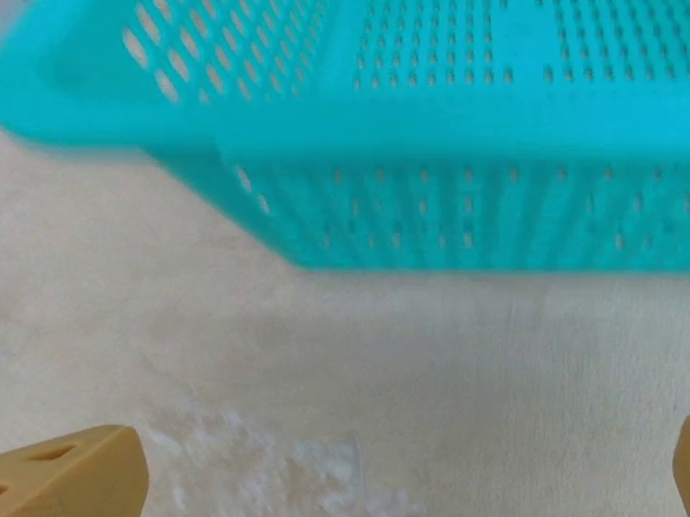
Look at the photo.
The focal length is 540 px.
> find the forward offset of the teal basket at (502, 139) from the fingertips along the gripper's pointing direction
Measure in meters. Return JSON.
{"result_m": 0.017}
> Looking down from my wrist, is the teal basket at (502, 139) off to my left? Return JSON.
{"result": false}
